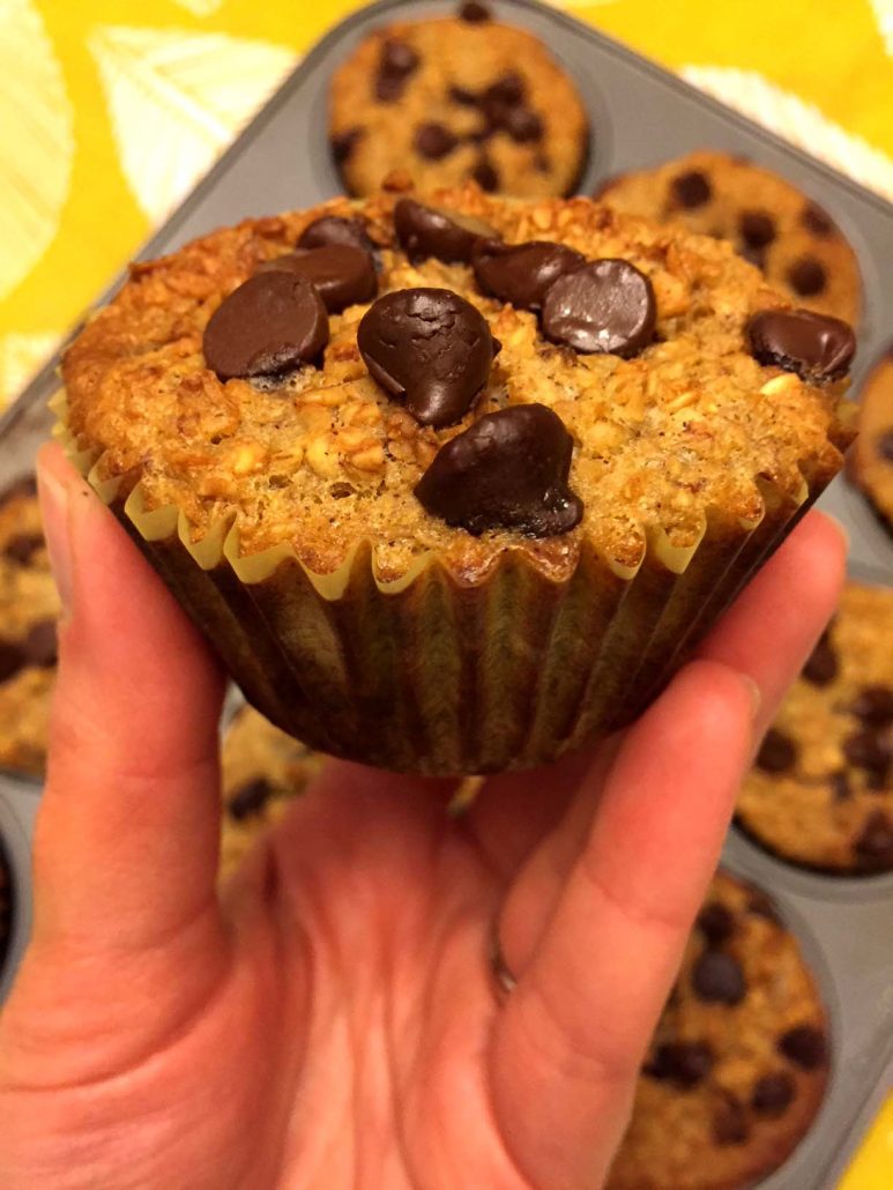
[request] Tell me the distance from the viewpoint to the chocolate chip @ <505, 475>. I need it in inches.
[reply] approx. 5.5 inches
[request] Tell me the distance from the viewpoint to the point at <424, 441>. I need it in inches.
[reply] approx. 5.8 inches
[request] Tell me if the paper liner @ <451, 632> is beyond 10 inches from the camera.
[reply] no
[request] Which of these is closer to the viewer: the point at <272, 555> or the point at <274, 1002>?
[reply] the point at <272, 555>
